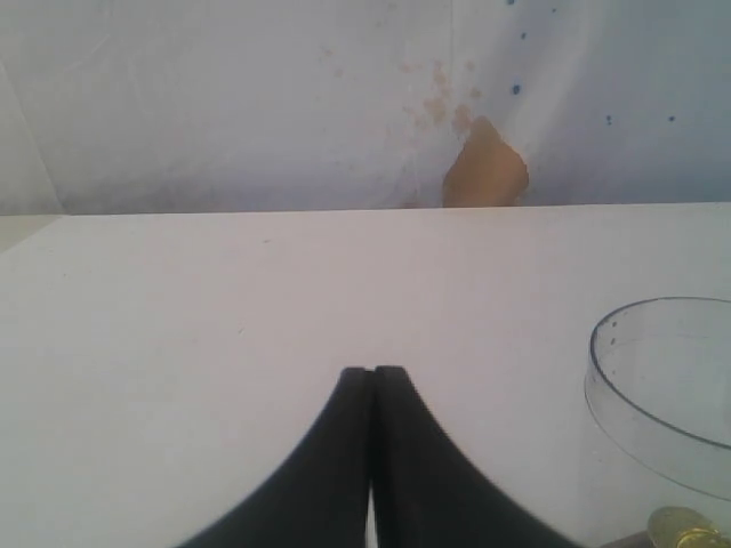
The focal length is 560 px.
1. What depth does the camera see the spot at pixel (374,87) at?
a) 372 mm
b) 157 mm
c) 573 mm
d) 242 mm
c
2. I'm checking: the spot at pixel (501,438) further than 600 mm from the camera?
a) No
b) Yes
a
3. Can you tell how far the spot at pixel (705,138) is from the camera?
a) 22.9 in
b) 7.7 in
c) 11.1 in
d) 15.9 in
a
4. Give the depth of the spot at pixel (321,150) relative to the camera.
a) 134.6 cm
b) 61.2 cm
b
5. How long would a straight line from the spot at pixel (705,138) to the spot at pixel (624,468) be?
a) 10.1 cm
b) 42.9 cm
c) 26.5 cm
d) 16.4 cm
b
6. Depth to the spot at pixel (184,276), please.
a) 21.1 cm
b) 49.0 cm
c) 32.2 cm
b
